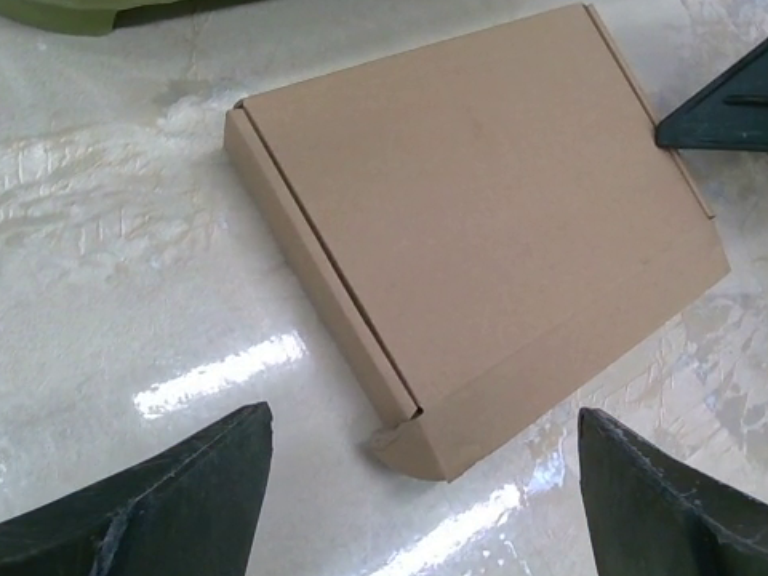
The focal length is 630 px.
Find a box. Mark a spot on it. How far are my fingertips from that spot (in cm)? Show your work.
Where the fingertips would meet: pixel (422, 420), depth ≈ 14.8 cm
Box: pixel (479, 216), depth ≈ 25.7 cm
Ahead = object depth − fingertip depth = 25.7 − 14.8 = 10.9 cm
Right of the fingertips ≈ 1.7 cm
Down from the fingertips ≈ -6.6 cm
Total distance = √(ahead² + right² + down²) = √(10.9² + 1.7² + (-6.6)²) = 12.9 cm
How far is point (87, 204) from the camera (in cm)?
22.4
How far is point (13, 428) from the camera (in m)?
0.198
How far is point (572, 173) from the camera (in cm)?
28.6
